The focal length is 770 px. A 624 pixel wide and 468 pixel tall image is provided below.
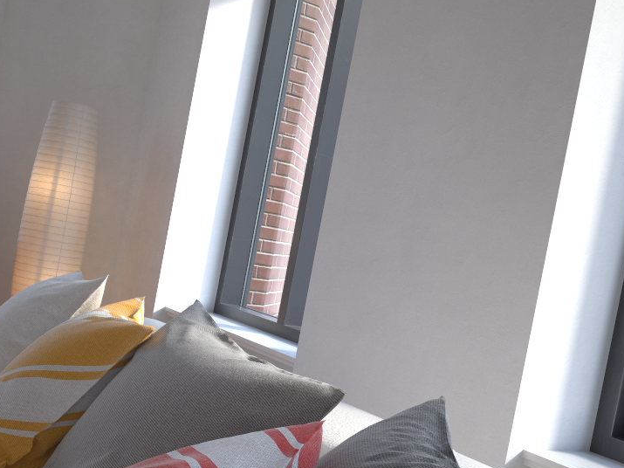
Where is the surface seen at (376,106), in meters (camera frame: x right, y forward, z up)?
(0.22, 2.67, 0.43)

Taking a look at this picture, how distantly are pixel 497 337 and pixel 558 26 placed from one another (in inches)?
32.9

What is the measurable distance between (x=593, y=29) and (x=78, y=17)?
11.0 feet

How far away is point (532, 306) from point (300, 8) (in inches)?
101

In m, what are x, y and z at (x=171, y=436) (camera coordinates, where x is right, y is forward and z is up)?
(-0.21, 1.13, -0.30)

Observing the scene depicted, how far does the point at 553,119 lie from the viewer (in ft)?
6.76

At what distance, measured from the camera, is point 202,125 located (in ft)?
13.0

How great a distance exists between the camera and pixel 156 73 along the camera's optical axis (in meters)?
4.35

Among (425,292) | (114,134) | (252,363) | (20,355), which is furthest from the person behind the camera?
(114,134)

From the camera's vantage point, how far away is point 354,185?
106 inches

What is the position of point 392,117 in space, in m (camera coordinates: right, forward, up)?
(0.26, 2.60, 0.38)

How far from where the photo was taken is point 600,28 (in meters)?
2.04

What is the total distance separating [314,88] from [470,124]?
1.68 meters

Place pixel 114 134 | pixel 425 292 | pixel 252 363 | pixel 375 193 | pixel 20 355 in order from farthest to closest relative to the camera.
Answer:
1. pixel 114 134
2. pixel 375 193
3. pixel 425 292
4. pixel 20 355
5. pixel 252 363

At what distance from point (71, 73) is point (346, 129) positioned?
2384 mm

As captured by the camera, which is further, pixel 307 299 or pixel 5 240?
pixel 5 240

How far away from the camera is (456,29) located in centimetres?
242

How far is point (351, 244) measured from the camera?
2658 millimetres

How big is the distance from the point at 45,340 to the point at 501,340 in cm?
118

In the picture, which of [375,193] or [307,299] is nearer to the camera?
[375,193]

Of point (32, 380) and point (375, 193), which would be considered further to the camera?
point (375, 193)

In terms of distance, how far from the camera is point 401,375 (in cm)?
235

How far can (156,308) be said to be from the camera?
153 inches
